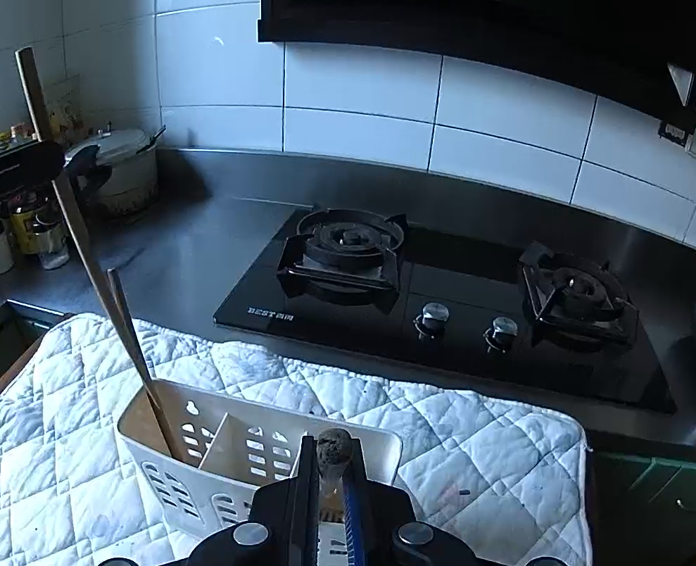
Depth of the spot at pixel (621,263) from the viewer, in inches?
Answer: 34.1 inches
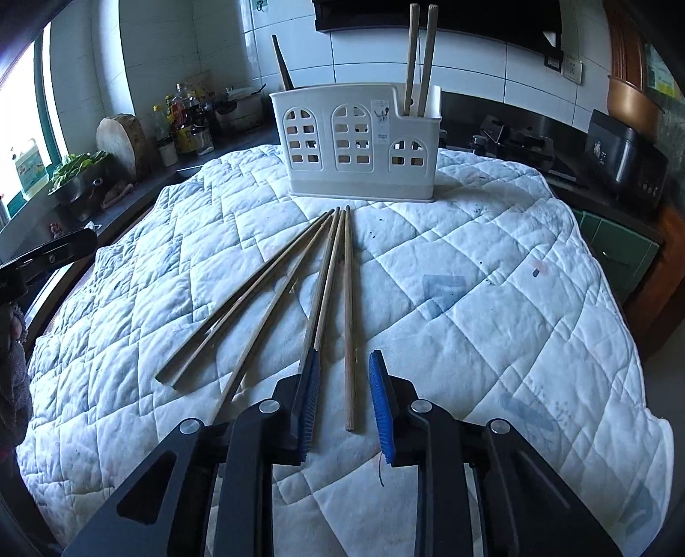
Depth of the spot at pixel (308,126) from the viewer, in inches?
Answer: 10.2 inches
